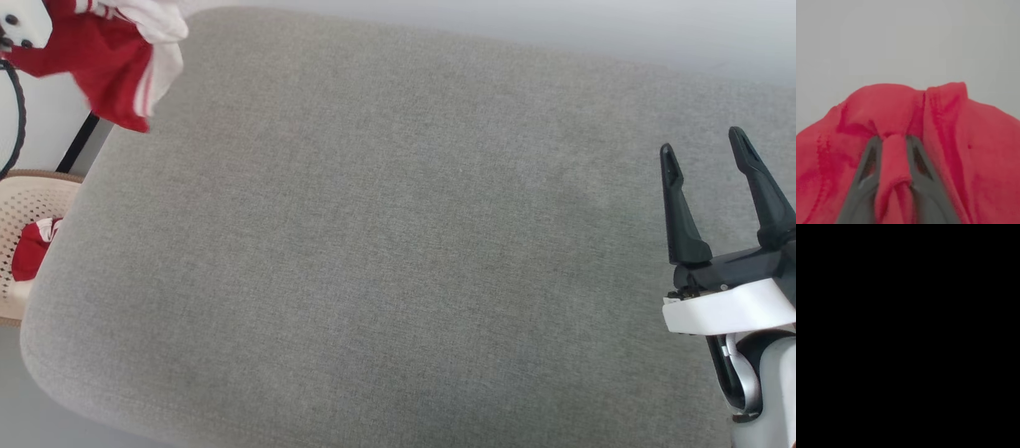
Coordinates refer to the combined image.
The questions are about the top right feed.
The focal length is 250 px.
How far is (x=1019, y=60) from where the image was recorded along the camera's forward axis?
1.417 ft

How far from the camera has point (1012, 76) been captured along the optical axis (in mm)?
452

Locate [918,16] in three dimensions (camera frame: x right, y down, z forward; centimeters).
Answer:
(1.8, -16.2, 42.2)

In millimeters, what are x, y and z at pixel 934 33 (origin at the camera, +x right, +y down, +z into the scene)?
(45, -136, 433)

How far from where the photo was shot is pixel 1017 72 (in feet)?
1.463

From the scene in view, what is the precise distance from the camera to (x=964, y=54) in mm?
446

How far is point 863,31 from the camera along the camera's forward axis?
0.458 m

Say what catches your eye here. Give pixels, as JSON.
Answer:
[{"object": "shirt", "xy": [989, 159]}]

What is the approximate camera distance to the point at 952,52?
17.62 inches

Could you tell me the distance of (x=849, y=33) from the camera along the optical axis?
0.468 meters

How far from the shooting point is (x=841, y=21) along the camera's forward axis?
0.458m
